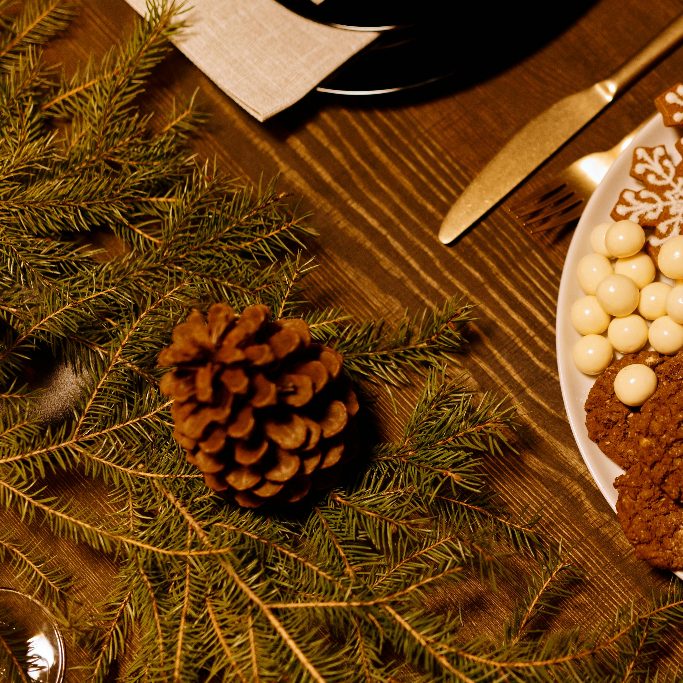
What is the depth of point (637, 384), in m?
0.91
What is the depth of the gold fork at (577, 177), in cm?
96.4
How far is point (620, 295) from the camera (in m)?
0.93
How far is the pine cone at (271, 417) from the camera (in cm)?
84.9
